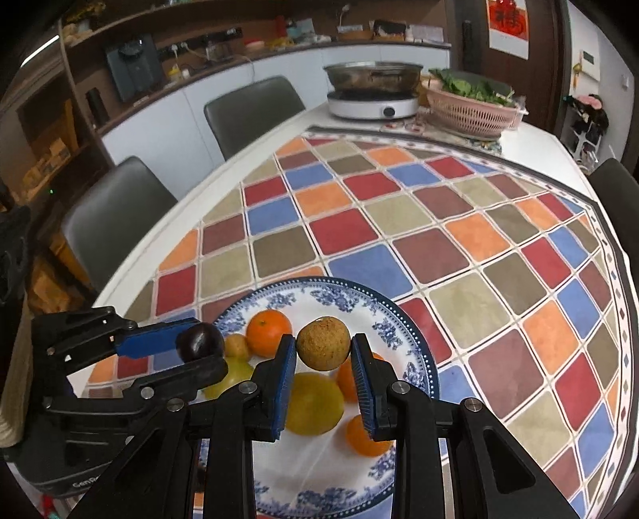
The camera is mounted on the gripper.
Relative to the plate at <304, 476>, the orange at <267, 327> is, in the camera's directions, 1.2 inches to the left, 4.3 inches up and 2.1 inches forward.
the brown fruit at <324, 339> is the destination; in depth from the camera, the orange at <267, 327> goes closer
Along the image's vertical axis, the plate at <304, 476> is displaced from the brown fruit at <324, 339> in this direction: down.
